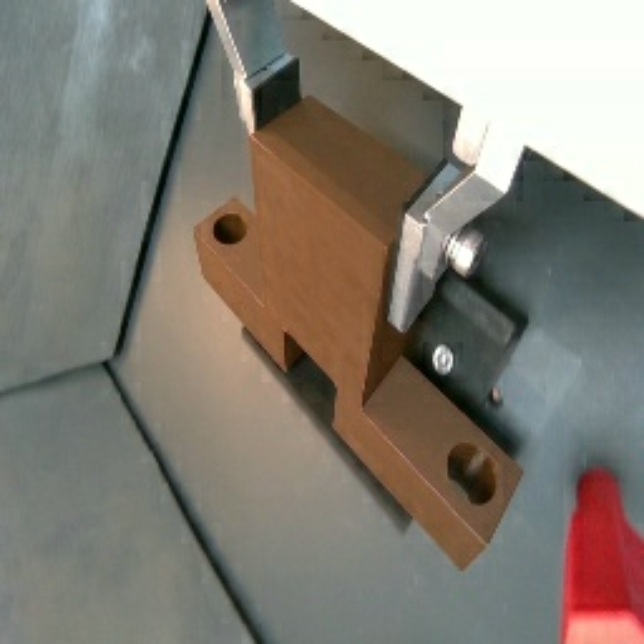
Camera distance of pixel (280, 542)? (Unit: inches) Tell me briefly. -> The distance between the lens and pixel (280, 542) is 10.5 in.
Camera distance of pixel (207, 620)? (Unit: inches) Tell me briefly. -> The distance between the lens and pixel (207, 620) is 11.0 in.
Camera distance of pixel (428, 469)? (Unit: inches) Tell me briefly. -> The distance between the lens and pixel (428, 469) is 6.0 in.
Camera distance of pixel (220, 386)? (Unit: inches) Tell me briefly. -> The distance between the lens and pixel (220, 386) is 11.6 in.
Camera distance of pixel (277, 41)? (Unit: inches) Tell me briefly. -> The distance between the lens and pixel (277, 41) is 5.4 in.
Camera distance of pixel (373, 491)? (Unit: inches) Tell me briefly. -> The distance between the lens and pixel (373, 491) is 7.3 in.
